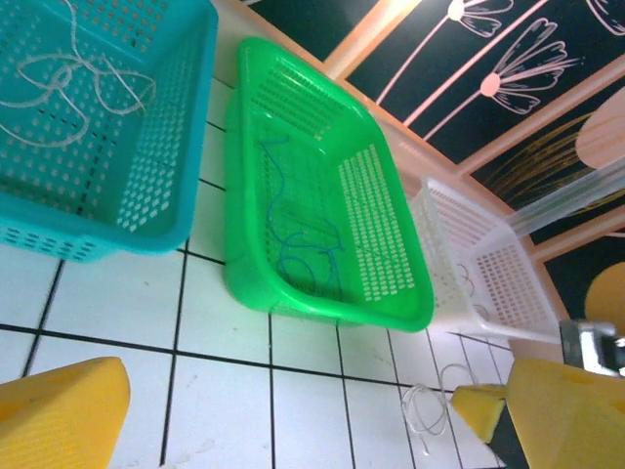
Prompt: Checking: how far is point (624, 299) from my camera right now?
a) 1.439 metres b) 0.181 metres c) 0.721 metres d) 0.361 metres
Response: c

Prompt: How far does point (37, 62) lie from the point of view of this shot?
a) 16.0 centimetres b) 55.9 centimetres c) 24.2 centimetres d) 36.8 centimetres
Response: d

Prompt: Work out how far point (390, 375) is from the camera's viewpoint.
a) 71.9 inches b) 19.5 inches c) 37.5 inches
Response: b

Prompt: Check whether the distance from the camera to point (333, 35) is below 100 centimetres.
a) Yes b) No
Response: a

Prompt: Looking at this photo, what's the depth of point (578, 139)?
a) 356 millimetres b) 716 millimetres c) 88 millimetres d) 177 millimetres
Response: b

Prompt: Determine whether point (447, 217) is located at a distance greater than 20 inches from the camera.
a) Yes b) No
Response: a

